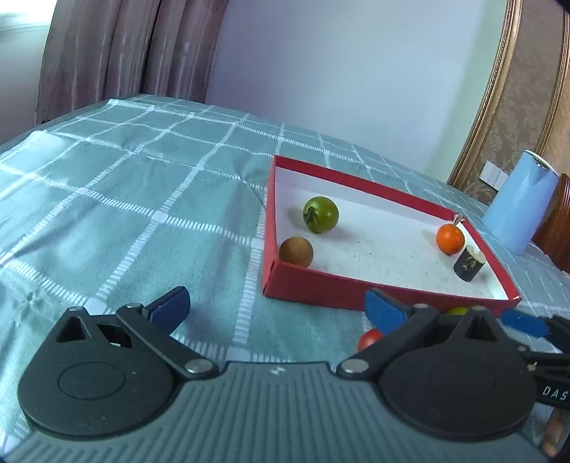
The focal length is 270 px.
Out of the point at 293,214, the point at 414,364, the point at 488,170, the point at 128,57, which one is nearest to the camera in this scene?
the point at 414,364

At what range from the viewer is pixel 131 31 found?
0.58 metres

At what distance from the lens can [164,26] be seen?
2.317 ft

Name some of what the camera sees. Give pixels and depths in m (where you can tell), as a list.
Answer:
- blue kettle (520, 205)
- brown fruit (296, 251): 0.195 m
- green checked tablecloth (125, 199): 0.219 m
- green tomato (321, 214): 0.247 m
- red tray (321, 287): 0.172 m
- orange fruit (450, 239): 0.300 m

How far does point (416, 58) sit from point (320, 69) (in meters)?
0.44

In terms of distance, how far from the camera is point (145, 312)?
93 millimetres

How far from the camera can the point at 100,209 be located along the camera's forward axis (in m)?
0.20

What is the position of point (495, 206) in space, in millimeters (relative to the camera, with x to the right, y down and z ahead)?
(543, -46, 495)

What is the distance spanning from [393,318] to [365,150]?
62.6 cm

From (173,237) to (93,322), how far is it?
0.433 feet

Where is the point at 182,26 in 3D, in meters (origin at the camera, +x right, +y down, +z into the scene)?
(-0.413, -0.866, 0.862)

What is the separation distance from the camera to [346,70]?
3.267ft

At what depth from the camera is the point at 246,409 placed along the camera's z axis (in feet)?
0.15

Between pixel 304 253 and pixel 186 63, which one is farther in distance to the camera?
pixel 186 63

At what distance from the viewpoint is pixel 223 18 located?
0.99 metres

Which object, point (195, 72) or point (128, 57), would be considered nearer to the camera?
point (128, 57)

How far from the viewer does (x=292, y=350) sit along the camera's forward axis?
5.95 inches

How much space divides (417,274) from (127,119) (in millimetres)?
504
